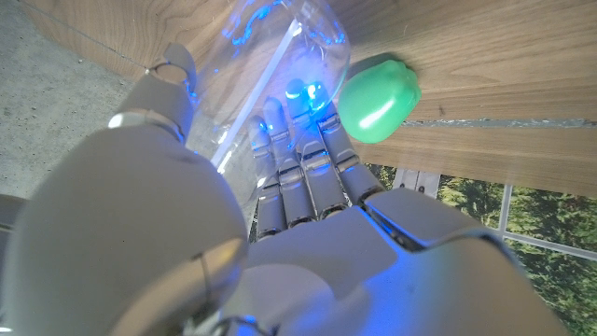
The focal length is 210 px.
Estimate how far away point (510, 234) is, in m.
0.388
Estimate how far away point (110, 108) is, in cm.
62.7
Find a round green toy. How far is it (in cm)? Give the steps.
Location: (380, 94)
Endpoints: (354, 76), (401, 122)
Size in the image = sqrt((401 - 354)**2 + (122 - 76)**2) = 66 px
Physical size ~ 6.2 cm
Depth = focal length * physical size / size in the image = 210 * 6.2 / 66 = 19.7 cm
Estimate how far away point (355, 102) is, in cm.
20.9
